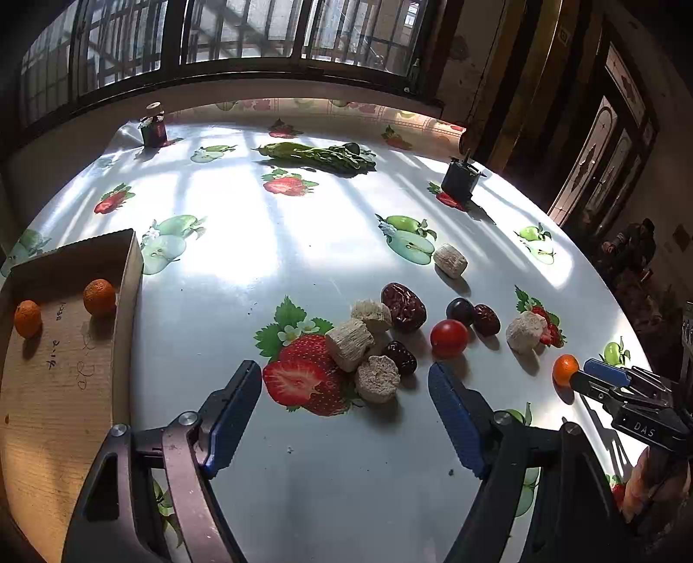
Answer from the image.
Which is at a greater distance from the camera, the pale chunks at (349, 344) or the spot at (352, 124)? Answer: spot at (352, 124)
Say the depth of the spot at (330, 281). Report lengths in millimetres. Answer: 225
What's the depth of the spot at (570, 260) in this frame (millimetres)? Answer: 323
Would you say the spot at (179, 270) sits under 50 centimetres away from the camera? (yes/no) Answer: yes
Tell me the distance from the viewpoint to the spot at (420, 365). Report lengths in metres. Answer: 0.187
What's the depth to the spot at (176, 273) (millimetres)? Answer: 198
